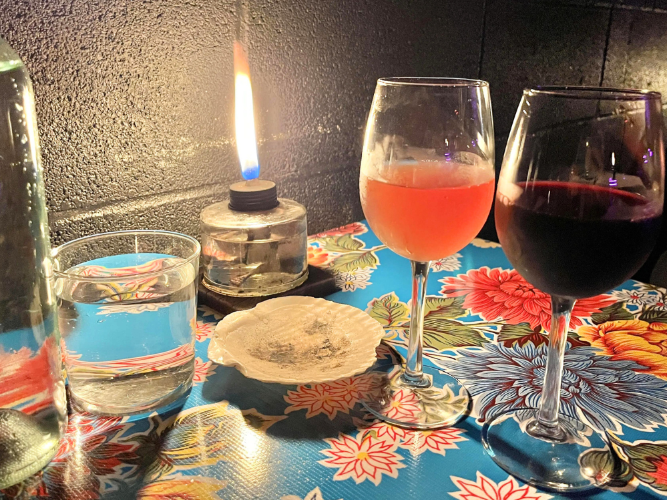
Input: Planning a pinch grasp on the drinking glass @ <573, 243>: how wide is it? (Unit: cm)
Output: roughly 8 cm
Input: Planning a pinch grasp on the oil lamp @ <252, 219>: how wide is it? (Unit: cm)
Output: roughly 8 cm
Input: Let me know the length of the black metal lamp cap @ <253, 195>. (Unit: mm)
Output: roughly 34 mm
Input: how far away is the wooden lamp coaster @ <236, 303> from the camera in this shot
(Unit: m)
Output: roughly 0.56 m
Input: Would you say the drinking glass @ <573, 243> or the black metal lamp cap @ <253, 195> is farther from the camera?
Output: the black metal lamp cap
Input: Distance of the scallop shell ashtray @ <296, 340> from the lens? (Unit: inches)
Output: roughly 20 in
